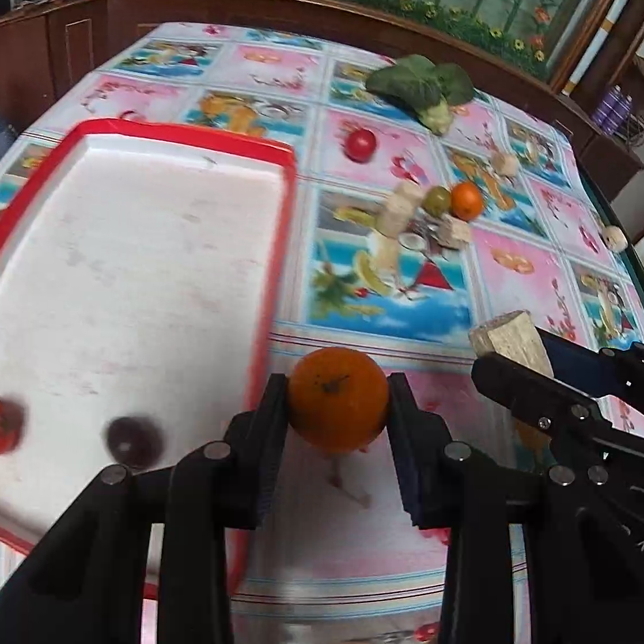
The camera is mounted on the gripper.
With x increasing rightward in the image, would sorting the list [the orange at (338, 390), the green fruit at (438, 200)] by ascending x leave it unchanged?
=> yes
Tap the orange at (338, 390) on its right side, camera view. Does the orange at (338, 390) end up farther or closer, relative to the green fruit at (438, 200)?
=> farther
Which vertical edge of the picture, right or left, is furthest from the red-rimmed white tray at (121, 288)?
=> right
